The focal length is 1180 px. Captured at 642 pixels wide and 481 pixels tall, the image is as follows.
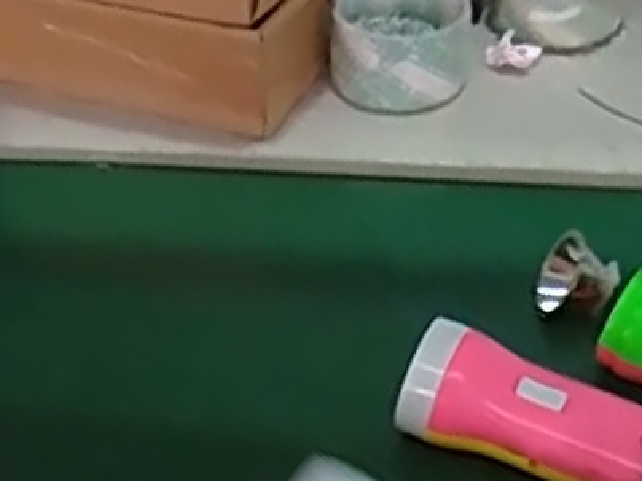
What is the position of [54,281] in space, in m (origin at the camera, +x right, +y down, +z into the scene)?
(-0.158, 0.024, 0.691)

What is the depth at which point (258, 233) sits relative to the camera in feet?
2.329

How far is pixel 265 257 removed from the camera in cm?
71.2

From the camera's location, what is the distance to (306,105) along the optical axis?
72.7 cm

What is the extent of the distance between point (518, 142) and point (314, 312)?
15.6 centimetres

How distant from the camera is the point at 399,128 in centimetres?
71.3

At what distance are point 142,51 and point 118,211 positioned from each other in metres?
0.096

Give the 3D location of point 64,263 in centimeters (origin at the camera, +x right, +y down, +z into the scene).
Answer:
(-15.2, 1.4, 69.1)

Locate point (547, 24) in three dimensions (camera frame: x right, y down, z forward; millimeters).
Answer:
(142, -136, 768)

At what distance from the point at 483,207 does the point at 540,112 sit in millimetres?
78

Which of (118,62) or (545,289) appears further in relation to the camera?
(118,62)

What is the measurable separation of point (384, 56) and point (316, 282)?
13.9cm

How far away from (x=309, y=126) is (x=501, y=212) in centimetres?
12.4

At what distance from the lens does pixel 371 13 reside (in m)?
0.765

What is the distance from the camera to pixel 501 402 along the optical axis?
0.507 m

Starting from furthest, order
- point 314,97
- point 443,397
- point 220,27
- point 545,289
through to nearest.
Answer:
point 314,97
point 220,27
point 545,289
point 443,397

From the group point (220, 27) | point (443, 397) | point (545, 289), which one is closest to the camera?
point (443, 397)

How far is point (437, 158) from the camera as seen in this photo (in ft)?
2.291

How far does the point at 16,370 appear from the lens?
0.695m

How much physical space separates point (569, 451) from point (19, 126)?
39.9 centimetres

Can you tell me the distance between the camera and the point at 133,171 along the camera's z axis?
0.706 metres

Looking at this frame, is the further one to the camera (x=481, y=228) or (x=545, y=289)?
(x=481, y=228)
